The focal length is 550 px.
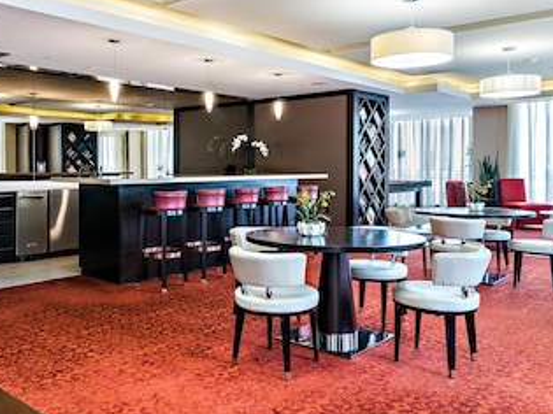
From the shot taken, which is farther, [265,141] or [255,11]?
[265,141]

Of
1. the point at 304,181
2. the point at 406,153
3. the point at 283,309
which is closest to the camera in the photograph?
the point at 283,309

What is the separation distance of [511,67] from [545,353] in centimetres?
623

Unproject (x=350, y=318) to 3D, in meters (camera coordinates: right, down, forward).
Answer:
(0.50, 0.77, 3.98)

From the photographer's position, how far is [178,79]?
7.81 meters

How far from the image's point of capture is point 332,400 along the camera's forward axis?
3.15 m

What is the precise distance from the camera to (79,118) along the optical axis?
1086 cm

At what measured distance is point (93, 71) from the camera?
6899 mm

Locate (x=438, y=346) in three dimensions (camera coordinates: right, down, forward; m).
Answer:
(1.13, 0.98, 4.13)

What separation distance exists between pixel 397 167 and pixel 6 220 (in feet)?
36.0

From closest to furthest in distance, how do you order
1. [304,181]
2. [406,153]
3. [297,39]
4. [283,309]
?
1. [283,309]
2. [297,39]
3. [304,181]
4. [406,153]

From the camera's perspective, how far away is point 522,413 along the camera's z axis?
10.2 feet

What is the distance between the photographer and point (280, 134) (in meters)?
10.1

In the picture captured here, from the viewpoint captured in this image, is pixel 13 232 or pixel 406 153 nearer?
pixel 13 232

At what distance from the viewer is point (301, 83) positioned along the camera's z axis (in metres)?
8.36

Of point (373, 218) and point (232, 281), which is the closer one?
point (232, 281)

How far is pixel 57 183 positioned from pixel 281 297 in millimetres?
4967

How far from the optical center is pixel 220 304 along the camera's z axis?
519cm

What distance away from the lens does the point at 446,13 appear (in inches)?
230

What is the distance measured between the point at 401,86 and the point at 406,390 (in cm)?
725

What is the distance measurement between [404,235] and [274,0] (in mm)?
2634

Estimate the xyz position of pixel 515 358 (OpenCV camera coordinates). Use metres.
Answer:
(1.58, 1.00, 3.94)

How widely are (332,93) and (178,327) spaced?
5.94 meters
